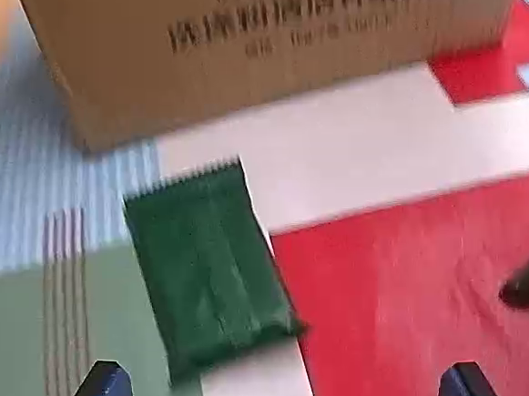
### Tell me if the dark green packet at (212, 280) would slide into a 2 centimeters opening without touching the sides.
no

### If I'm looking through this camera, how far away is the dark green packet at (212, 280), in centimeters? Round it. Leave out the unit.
21

